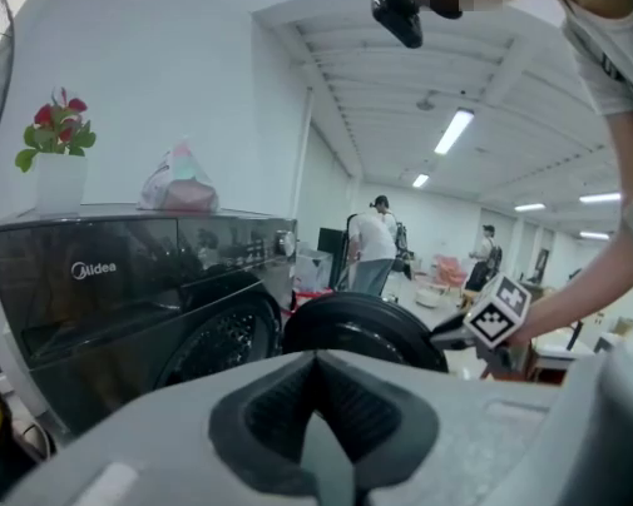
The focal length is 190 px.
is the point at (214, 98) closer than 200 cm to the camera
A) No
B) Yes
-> B
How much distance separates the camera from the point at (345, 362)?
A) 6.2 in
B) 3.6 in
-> B
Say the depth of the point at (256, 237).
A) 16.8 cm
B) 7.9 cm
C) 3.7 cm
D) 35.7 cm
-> D
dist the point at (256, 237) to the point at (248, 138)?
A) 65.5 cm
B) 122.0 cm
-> B
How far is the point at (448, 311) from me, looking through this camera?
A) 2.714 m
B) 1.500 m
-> A
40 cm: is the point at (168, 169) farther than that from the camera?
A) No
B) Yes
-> A
